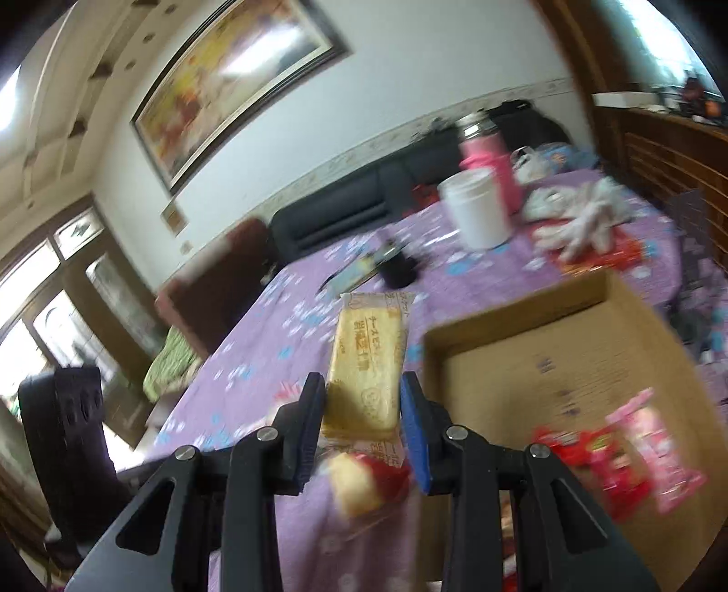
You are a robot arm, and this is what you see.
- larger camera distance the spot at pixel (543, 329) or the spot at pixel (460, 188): the spot at pixel (460, 188)
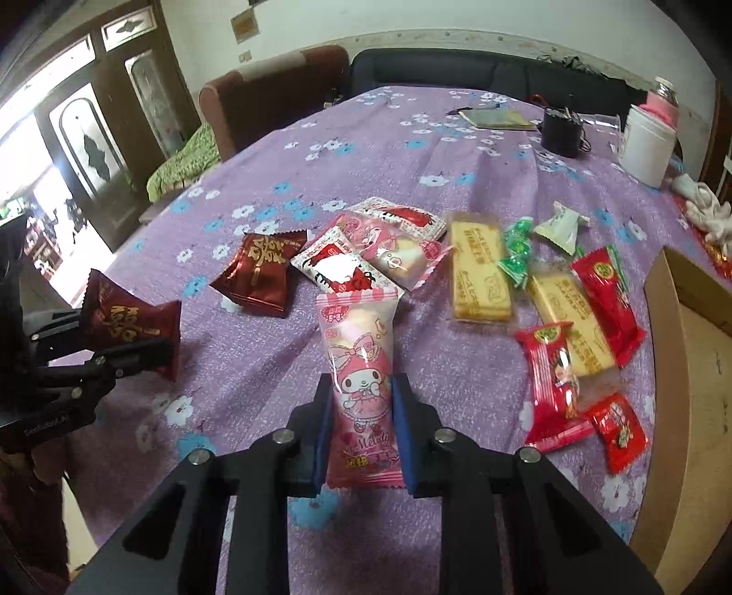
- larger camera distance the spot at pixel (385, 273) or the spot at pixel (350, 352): the spot at pixel (385, 273)
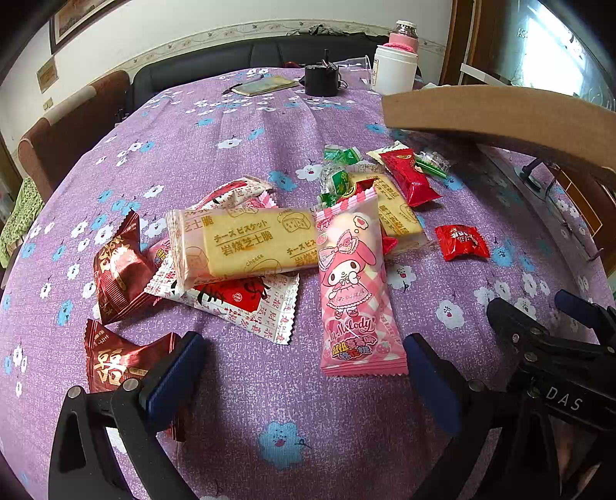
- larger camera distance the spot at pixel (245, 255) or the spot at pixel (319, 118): the spot at pixel (319, 118)
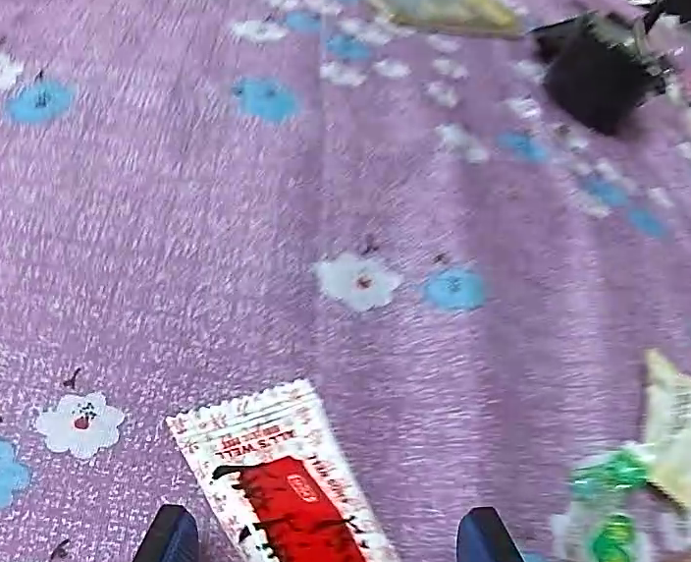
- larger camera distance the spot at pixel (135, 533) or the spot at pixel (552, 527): the spot at pixel (552, 527)
